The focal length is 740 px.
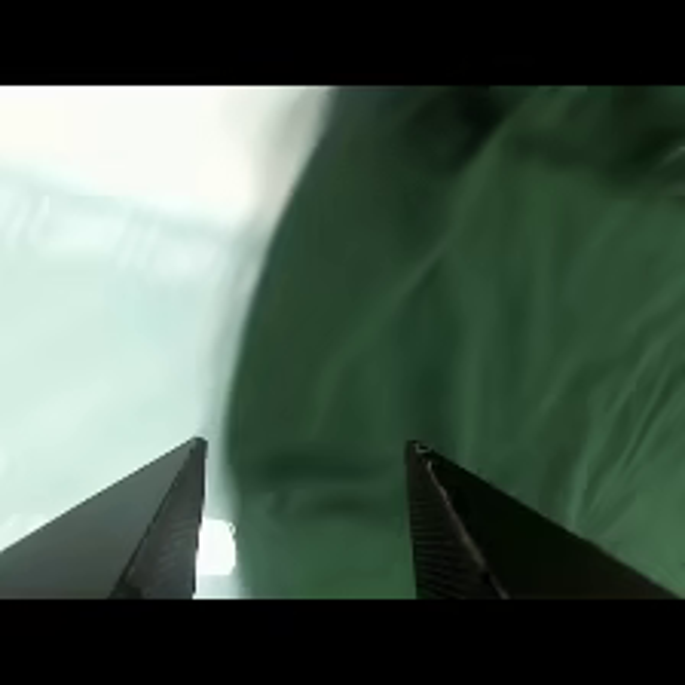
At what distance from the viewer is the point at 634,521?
20.12 inches

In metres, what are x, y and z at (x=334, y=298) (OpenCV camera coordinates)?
(0.006, -0.023, 0.302)

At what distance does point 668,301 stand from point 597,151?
12.4 centimetres

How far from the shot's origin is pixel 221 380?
288mm

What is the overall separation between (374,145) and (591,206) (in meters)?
0.138

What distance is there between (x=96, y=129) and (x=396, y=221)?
0.127 meters

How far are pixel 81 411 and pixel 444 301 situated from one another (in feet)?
0.546

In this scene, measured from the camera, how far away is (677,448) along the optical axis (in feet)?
1.655

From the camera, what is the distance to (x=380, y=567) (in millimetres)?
381

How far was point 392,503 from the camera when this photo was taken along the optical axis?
36.7 centimetres

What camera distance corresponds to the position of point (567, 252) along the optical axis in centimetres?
36.7

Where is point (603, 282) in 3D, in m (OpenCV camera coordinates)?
(0.152, -0.038, 0.392)

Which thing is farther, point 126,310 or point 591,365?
point 591,365

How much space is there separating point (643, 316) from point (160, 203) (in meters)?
0.298

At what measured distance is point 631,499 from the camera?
0.497 m

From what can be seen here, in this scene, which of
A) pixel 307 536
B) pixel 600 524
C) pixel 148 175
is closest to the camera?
pixel 148 175

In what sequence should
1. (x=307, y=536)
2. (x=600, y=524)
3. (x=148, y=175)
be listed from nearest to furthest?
1. (x=148, y=175)
2. (x=307, y=536)
3. (x=600, y=524)

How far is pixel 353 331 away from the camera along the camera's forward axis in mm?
314

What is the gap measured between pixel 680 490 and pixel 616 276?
220mm

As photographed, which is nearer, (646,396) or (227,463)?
(227,463)

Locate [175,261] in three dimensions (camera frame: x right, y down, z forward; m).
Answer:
(-0.051, -0.033, 0.260)

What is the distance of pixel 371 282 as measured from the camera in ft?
1.015
